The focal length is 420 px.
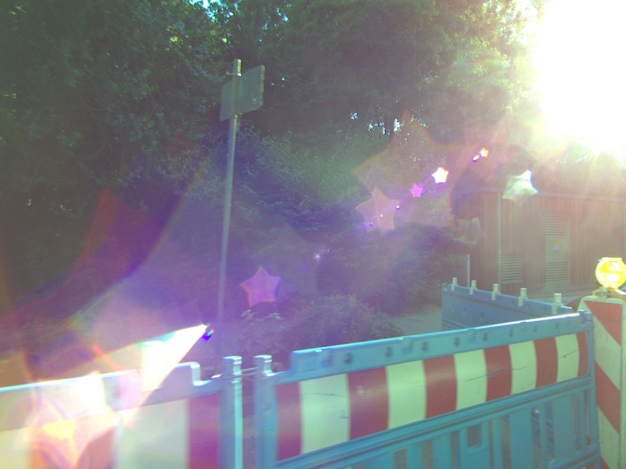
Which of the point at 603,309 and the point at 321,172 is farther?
the point at 321,172

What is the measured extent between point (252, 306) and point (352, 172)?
383 centimetres

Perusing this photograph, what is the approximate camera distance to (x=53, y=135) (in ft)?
19.2

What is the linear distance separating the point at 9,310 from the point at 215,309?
316 centimetres

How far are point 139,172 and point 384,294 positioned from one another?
4726 mm

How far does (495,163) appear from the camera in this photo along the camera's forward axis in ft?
43.8

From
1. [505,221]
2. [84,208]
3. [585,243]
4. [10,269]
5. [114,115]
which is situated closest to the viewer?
[114,115]

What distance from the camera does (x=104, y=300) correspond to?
24.0 feet

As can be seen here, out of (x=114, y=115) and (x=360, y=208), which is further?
(x=360, y=208)

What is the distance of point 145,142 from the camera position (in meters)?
7.39

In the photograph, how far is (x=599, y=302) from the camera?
2.52 m

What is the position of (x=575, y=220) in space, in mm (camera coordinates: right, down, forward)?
(8478, -440, 12854)

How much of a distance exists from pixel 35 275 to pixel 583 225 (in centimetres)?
1469

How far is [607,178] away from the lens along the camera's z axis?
683 inches

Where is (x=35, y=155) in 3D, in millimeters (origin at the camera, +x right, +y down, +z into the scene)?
(-4052, -1111, 6404)

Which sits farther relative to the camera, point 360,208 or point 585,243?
point 585,243

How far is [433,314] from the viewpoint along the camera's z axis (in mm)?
7800

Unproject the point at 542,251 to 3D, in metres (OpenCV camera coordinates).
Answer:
(6.95, 0.50, 12.14)

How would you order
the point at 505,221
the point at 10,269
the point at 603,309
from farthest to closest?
the point at 505,221 → the point at 10,269 → the point at 603,309

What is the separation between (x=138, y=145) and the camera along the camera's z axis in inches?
277

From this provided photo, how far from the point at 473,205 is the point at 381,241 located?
139 inches

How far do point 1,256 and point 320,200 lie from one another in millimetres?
6040

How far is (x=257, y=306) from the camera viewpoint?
26.2 ft
